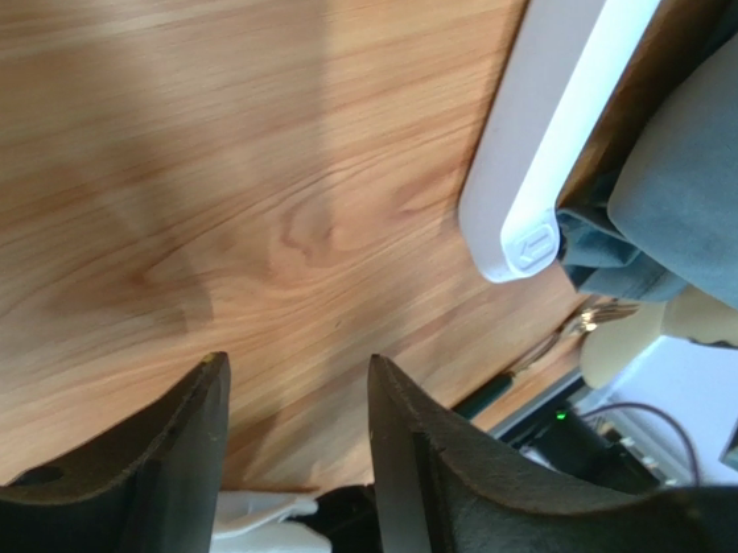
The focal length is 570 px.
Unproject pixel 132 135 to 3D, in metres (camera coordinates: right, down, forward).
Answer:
(-0.044, -0.026, 0.101)

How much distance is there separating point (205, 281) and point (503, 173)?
0.10 m

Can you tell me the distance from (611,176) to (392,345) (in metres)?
0.12

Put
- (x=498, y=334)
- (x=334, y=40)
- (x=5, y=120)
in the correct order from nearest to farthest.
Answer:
1. (x=5, y=120)
2. (x=334, y=40)
3. (x=498, y=334)

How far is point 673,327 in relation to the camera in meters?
0.51

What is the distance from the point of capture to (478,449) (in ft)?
0.28

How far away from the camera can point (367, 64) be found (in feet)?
0.42

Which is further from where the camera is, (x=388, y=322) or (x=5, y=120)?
(x=388, y=322)

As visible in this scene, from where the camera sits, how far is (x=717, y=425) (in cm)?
66.1

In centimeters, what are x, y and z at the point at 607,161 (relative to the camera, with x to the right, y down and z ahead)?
(10.4, -5.0, 26.5)

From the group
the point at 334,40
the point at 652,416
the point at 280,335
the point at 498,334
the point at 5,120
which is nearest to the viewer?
the point at 5,120

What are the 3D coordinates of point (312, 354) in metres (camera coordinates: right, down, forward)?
(-0.021, 0.029, 0.207)

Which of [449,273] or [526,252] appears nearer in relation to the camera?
[526,252]

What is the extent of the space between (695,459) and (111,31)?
0.72 meters

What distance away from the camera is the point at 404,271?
0.21 meters

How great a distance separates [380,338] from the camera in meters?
0.24

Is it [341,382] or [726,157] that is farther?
[341,382]

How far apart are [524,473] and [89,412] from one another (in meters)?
0.12

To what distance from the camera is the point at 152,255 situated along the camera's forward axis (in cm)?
12.4

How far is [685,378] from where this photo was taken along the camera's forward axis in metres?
0.70

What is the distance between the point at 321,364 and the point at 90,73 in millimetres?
148

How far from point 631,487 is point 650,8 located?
52.5 cm

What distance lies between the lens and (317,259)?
0.17 metres
